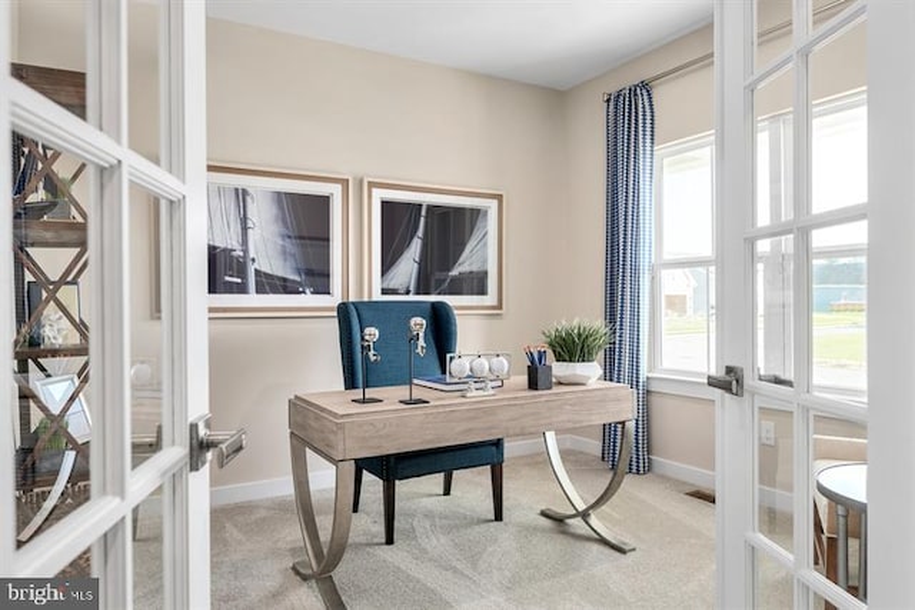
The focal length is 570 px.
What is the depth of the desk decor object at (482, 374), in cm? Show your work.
Opposite edges: (447, 373), (509, 373)
True span ≈ 26.6 cm
Apparent span = 509 - 447 = 62 px
Distance from the camera = focal length × true span / apparent span = 570 × 26.6 / 62 = 244.5 cm
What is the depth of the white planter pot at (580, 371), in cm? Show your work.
Opposite edges: (552, 373), (601, 372)
True span ≈ 23.0 cm
Apparent span = √((601 - 552)² + (373 - 372)²) = 49 px
Distance from the camera = focal length × true span / apparent span = 570 × 23.0 / 49 = 267.6 cm
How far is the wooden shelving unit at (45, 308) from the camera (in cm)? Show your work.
Opposite edges: (48, 66), (53, 483)
True span ≈ 36.2 cm
Apparent span = √((53 - 48)² + (483 - 66)²) = 417 px
Distance from the camera = focal length × true span / apparent span = 570 × 36.2 / 417 = 49.5 cm
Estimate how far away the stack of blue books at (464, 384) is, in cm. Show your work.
Opposite edges: (414, 383), (504, 383)
True span ≈ 39.9 cm
Apparent span = 504 - 414 = 90 px
Distance from the camera = focal length × true span / apparent span = 570 × 39.9 / 90 = 252.7 cm
